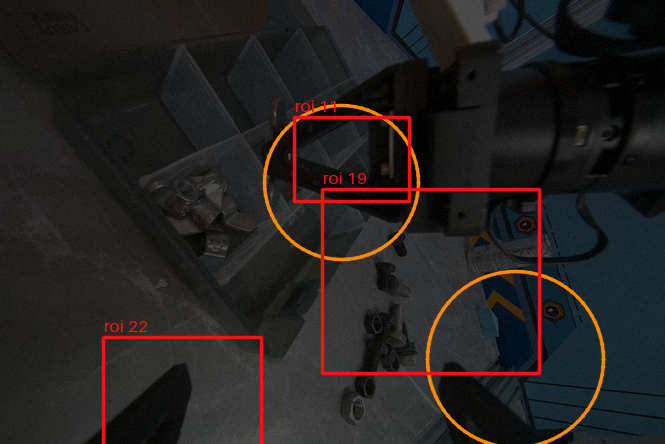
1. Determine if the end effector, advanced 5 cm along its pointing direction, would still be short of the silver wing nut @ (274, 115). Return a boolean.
true
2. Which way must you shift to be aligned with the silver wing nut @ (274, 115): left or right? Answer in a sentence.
Relative to the gripper, the silver wing nut @ (274, 115) is on the left.
